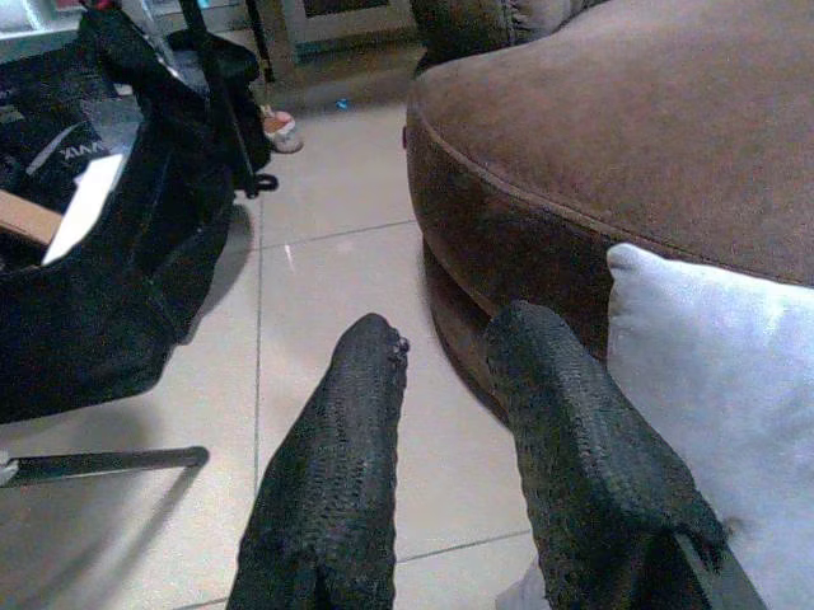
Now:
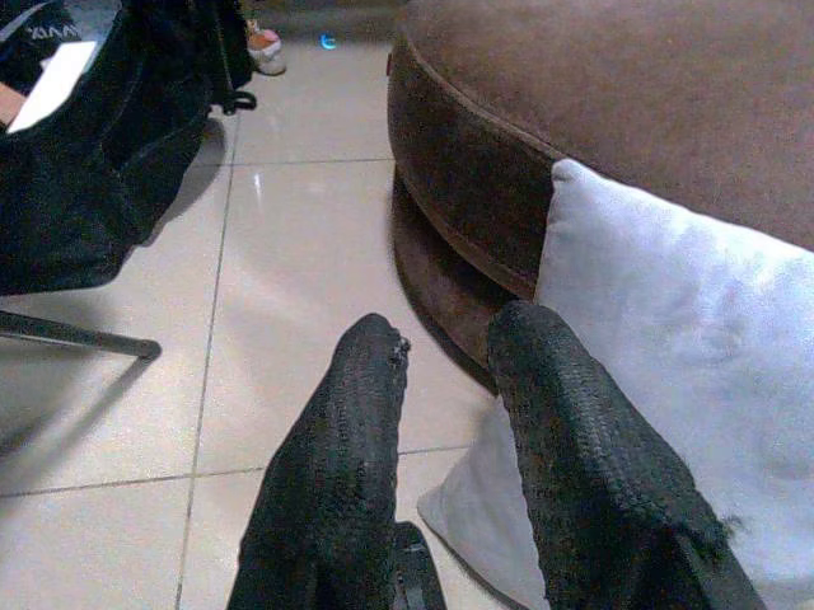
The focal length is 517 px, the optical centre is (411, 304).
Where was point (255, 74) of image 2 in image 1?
[273, 154]
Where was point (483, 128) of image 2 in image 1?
[517, 206]
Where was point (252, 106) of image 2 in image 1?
[274, 186]
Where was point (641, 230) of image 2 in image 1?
[729, 321]
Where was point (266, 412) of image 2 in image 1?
hidden
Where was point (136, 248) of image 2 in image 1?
[176, 347]
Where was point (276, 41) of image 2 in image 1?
[290, 121]
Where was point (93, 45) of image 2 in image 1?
[120, 157]
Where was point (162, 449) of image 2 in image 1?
[219, 564]
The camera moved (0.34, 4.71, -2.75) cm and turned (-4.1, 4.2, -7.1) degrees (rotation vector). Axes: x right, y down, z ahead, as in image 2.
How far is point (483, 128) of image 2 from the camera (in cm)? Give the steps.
Same point in image 1: (517, 206)
Lens distortion: small
With the camera's turn undone = (517, 206) rotated by (4.1, -4.2, 7.1) degrees = (493, 180)
Shift in y = 180 - 128 = 52 px
Pixels from centre = 180 - 304 = -124 px
Depth = (focal length * move down - pixels from centre * move ahead) / shift = (517 * 4.71 - (-124) * (-2.75)) / 52 = (2435.07 - 341) / 52 = 2094.07 / 52 = 40.3 cm
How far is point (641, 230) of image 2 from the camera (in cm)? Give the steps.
Same point in image 1: (729, 321)
Lens distortion: small
With the camera's turn undone = (729, 321) rotated by (4.1, -4.2, 7.1) degrees = (676, 319)
Shift in y = 319 - 230 = 89 px
Pixels from centre = 319 - 304 = 15 px
Depth = (focal length * move down - pixels from centre * move ahead) / shift = (517 * 4.71 - 15 * (-2.75)) / 89 = (2435.07 - (-41.25)) / 89 = 2476.32 / 89 = 27.8 cm
